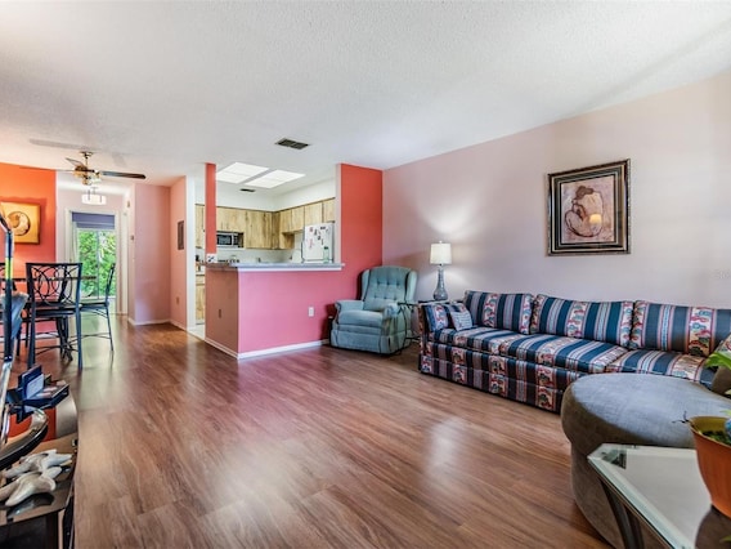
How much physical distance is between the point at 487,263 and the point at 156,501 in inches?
141

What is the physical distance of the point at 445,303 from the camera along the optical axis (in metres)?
3.77

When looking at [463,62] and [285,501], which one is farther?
[463,62]

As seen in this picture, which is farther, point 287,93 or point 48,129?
point 48,129

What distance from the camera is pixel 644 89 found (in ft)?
9.85

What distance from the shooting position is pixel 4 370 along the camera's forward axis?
3.42 ft

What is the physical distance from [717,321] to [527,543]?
6.95ft

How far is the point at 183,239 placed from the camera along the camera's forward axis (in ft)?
19.0

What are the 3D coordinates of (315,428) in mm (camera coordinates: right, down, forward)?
(-317, 974, 2412)

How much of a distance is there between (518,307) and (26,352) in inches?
208

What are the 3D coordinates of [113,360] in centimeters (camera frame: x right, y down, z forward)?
(-268, 91, 395)

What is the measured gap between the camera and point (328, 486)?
1793 mm

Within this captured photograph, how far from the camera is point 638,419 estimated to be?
4.99 ft

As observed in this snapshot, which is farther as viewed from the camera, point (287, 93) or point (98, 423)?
point (287, 93)

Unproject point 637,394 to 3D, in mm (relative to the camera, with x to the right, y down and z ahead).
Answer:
(1186, 526, 1729)

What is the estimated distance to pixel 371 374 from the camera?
11.9 ft

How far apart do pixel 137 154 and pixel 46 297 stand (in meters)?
1.88

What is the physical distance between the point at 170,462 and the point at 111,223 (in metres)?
7.92

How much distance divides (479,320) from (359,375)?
1.27 meters

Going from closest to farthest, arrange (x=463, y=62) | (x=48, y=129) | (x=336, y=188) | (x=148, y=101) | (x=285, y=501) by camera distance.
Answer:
(x=285, y=501), (x=463, y=62), (x=148, y=101), (x=48, y=129), (x=336, y=188)

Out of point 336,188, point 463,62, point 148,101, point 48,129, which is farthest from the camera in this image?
point 336,188

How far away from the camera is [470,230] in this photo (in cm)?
435

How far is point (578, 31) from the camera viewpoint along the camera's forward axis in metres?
2.24
